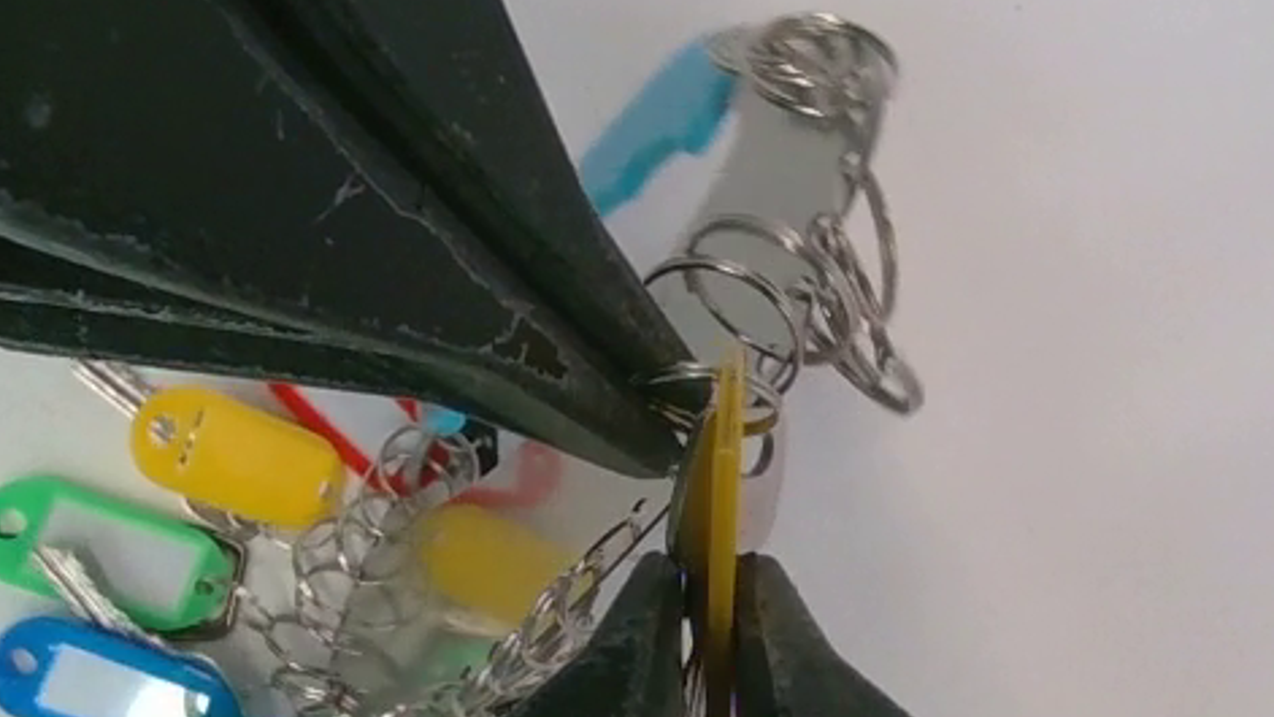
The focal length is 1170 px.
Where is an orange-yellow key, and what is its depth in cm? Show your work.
Position in the image: (225, 458)
Edges: (132, 420), (339, 494)
Size in the image = √((339 - 132)² + (494 - 420)²) = 220 px
Actual size ≈ 4.5 cm
Distance from the camera = focal length × actual size / size in the image = 1170 × 4.5 / 220 = 23.9 cm
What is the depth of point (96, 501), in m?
0.24
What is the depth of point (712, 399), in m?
0.14
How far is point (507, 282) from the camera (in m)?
0.11
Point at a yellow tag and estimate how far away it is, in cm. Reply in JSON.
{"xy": [712, 466], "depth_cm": 13.3}
